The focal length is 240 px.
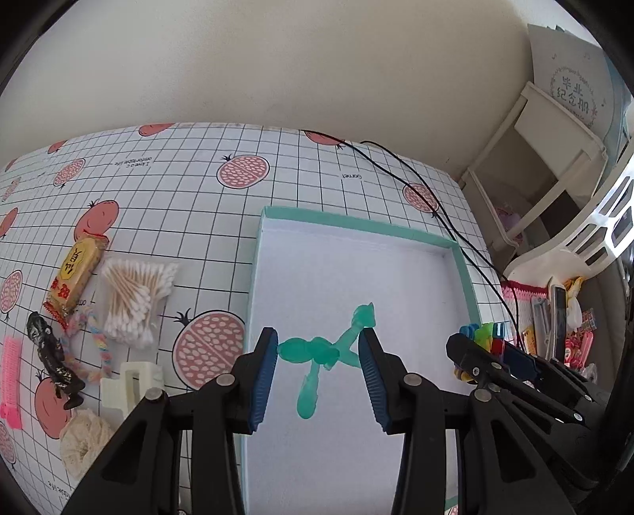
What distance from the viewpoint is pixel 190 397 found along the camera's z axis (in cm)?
6.4

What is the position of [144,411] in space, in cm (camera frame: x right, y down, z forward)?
(-5.1, 4.3, 5.0)

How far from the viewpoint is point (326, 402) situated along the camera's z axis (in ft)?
0.673

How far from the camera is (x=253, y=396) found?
0.067m

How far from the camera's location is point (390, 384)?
0.073m

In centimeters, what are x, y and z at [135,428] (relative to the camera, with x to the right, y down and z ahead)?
(-5.1, 4.6, 4.3)

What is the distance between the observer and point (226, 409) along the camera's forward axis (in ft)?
0.197

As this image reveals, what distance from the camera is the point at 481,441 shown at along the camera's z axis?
0.136 feet

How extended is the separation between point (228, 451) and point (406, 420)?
0.051m

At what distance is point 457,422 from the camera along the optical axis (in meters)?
0.056

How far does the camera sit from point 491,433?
0.043 meters

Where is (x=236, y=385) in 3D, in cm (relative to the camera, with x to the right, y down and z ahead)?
(-2.5, 3.8, 6.9)

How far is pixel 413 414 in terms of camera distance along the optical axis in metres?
0.058
